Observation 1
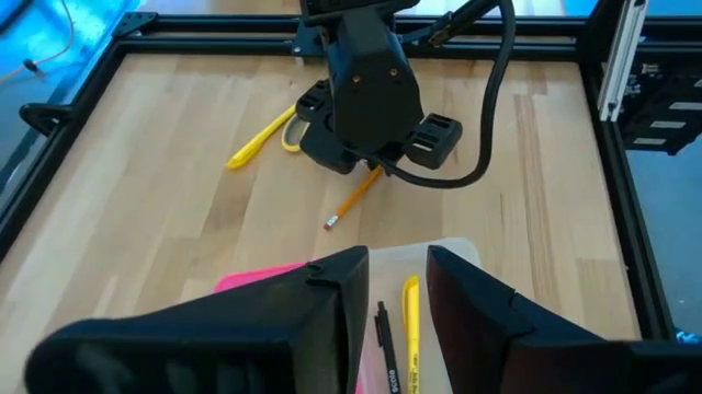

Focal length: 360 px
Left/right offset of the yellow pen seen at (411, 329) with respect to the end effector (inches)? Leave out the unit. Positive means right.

1.7

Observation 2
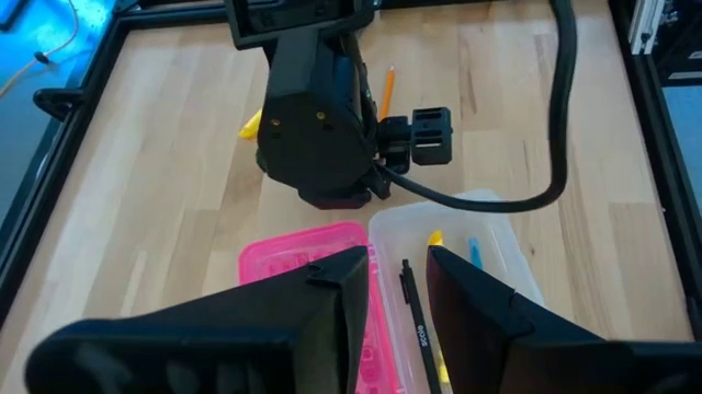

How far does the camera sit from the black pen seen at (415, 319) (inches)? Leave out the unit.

13.0

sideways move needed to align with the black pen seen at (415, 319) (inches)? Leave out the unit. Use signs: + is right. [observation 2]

1.8

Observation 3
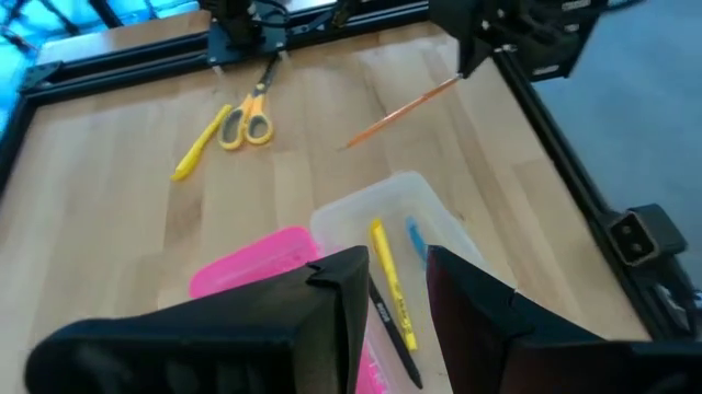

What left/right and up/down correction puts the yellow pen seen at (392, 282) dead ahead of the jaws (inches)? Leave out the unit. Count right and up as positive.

[1.0, -5.5]

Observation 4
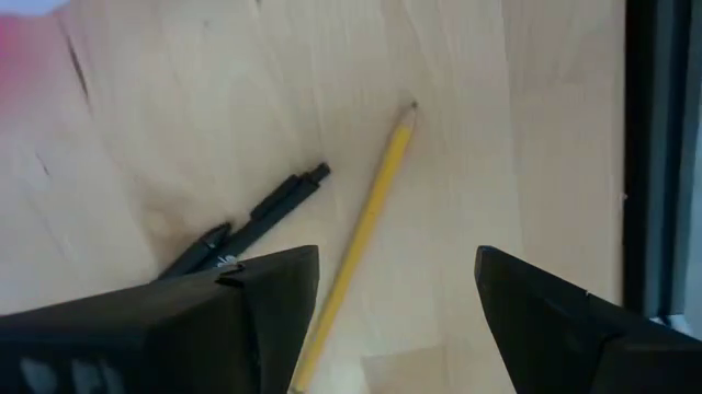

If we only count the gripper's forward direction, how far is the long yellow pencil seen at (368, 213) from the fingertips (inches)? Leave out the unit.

2.4

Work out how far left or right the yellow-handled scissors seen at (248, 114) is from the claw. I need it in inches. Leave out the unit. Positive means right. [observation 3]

-6.3

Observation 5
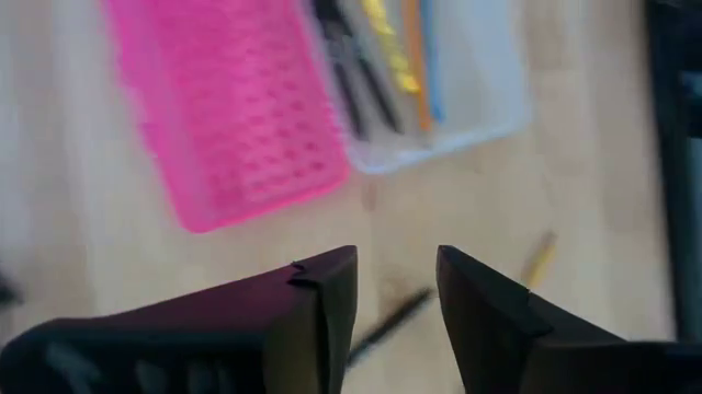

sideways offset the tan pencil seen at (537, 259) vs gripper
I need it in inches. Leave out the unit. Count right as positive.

5.4

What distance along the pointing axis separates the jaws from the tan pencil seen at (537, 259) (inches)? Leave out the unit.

6.1

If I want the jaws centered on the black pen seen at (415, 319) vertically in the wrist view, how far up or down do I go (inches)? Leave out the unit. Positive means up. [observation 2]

-6.3

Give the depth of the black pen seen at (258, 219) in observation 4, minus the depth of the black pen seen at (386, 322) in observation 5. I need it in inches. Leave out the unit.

-4.5

